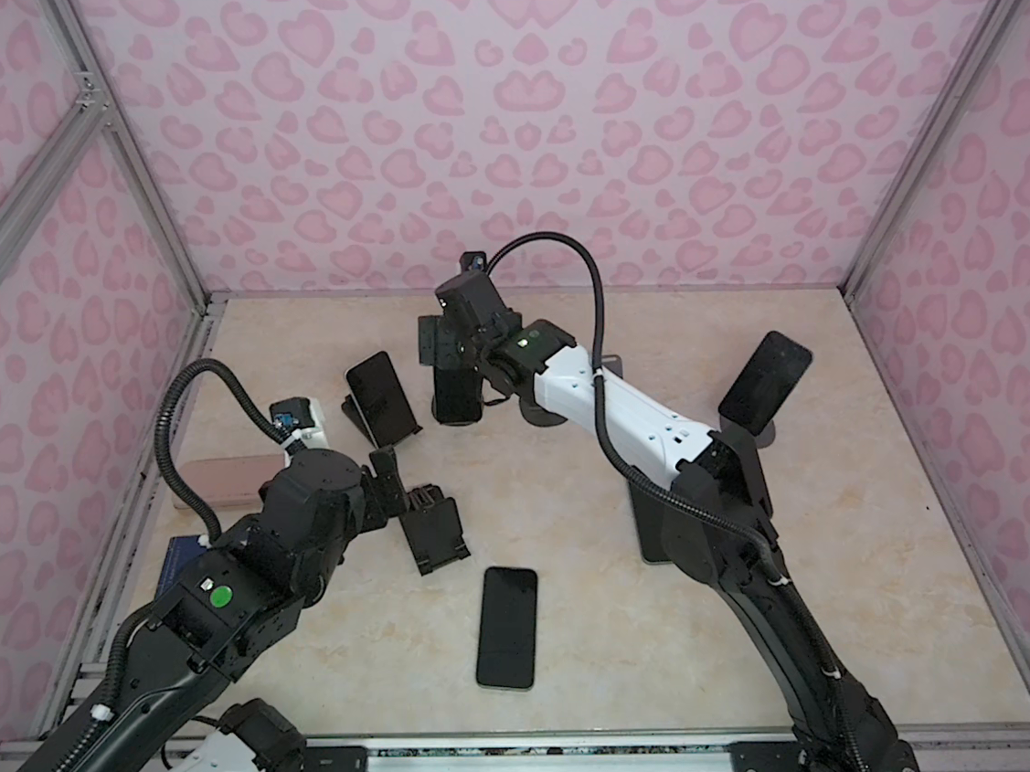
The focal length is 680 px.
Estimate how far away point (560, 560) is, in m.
0.910
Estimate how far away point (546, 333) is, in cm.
72.6
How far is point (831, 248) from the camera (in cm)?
121.2
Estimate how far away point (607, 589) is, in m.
0.895
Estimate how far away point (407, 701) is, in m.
0.811
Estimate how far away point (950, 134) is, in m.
0.999
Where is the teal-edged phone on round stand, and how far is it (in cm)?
(506, 628), 84.9 cm
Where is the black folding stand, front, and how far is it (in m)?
(432, 547), 0.895 m
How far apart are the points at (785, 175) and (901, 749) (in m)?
0.799
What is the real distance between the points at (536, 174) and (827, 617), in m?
0.745
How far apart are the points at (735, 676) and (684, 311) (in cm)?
60.8
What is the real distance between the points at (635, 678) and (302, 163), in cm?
86.0
